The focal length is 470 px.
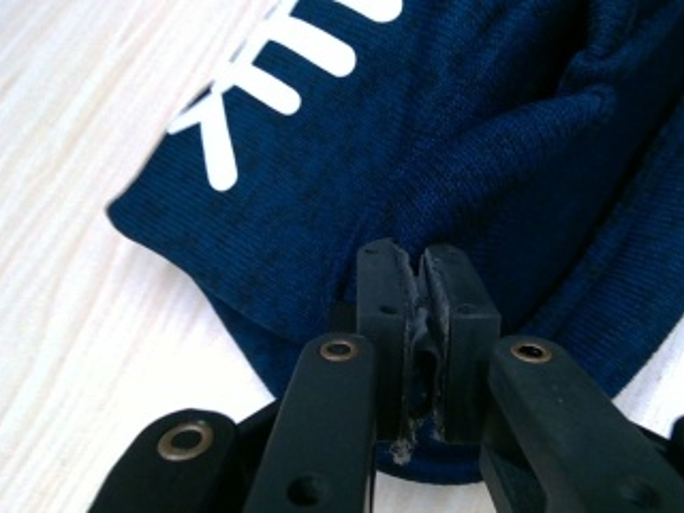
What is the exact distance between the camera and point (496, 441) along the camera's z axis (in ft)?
0.24

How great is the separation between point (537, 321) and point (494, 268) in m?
0.02

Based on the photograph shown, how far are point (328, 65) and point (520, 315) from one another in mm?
107

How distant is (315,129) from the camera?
0.533 feet

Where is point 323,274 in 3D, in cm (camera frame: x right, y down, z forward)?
(-0.6, 0.6, 15.3)

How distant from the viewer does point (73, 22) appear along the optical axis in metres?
0.28

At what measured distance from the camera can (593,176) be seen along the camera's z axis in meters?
0.13

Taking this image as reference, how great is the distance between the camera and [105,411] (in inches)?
7.10

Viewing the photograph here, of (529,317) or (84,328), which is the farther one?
(84,328)

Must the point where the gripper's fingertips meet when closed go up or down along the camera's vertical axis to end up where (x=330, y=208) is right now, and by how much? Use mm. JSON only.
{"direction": "up", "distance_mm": 24}

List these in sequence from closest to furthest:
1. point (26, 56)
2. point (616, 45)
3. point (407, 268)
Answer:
point (407, 268) → point (616, 45) → point (26, 56)

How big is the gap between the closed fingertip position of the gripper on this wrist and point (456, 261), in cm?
2.0

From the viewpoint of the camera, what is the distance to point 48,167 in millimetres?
237

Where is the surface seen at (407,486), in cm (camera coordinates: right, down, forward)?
(2.0, 6.9, 13.8)

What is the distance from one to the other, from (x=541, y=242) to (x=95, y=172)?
0.20 meters

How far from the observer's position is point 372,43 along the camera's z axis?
16.0 cm

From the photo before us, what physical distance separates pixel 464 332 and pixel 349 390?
0.02m

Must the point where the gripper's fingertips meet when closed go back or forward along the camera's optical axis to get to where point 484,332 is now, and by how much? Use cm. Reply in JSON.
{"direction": "back", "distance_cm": 3.6}

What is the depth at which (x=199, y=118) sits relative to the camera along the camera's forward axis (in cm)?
17.5

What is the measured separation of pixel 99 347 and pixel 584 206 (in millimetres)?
185

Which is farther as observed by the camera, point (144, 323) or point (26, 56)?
point (26, 56)

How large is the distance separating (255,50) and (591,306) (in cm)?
14.6

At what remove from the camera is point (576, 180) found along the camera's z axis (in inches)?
5.01

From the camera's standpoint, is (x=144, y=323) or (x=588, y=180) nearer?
(x=588, y=180)

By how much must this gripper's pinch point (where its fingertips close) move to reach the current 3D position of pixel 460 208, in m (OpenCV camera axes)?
(0.013, -0.019, 0.001)

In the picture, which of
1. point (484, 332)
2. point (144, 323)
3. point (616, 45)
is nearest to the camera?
point (484, 332)

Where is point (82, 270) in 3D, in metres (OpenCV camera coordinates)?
(-0.112, 0.006, 0.208)
